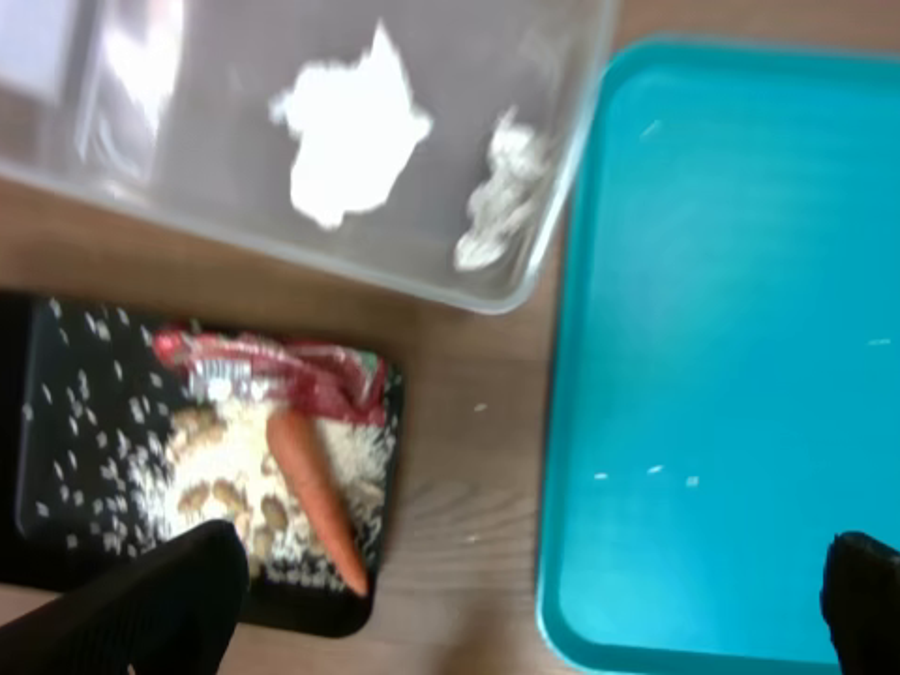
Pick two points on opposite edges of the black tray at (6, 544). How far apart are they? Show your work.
Actual size: about 19.4 cm
Edges: (44, 587), (85, 303)
Size in the image = sqrt((85 - 44)^2 + (587 - 303)^2) = 287 px
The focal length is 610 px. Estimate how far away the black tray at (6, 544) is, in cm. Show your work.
Distance from the camera = focal length * actual size / size in the image = 610 * 19.4 / 287 = 41.2 cm
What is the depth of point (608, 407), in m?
0.403
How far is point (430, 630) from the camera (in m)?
0.421
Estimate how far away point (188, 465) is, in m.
0.403
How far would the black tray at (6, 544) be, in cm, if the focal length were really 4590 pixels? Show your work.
Distance from the camera = focal length * actual size / size in the image = 4590 * 19.4 / 287 = 310.3 cm
